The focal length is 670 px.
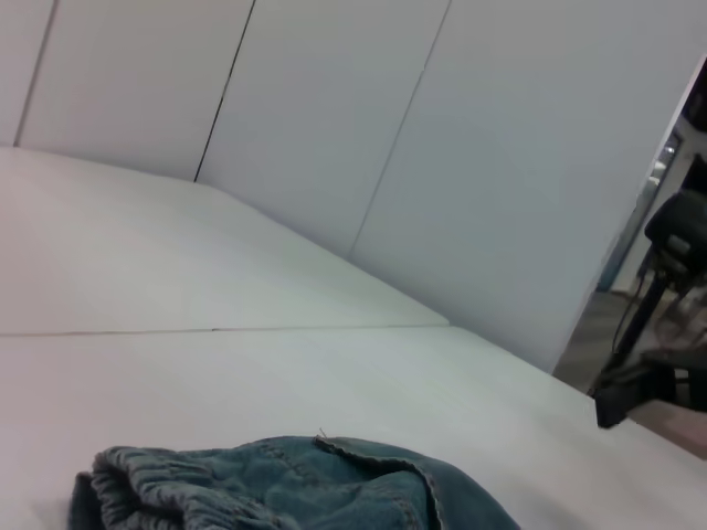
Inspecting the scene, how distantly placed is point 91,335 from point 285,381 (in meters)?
0.15

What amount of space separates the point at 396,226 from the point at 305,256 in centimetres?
15.3

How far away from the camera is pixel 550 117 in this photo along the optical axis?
931 millimetres

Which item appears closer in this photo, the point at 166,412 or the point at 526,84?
the point at 166,412

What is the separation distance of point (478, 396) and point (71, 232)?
46.4cm

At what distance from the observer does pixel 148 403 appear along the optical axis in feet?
1.44

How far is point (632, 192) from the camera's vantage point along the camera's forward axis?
868 millimetres

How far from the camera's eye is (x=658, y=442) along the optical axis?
2.564ft

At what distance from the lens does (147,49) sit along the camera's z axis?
1112 mm

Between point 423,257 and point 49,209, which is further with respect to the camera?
point 423,257

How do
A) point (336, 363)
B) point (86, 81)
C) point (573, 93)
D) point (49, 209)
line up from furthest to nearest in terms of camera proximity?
point (86, 81), point (573, 93), point (49, 209), point (336, 363)

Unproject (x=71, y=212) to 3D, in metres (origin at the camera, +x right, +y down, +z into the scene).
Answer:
(-0.320, -0.065, 0.792)

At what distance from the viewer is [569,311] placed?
905 mm

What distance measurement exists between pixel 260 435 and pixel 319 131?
0.80 m

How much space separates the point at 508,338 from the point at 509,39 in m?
0.43

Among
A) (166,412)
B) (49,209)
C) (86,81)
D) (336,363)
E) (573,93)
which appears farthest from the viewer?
(86,81)

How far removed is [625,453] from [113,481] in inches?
22.31

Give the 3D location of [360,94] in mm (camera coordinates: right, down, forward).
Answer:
(25, -290, 1122)

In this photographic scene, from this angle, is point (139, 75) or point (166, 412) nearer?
point (166, 412)

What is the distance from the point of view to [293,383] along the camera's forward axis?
553mm

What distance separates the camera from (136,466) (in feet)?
0.93

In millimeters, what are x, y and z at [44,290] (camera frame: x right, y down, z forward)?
(-244, 18, 550)

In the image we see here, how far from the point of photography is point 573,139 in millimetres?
912
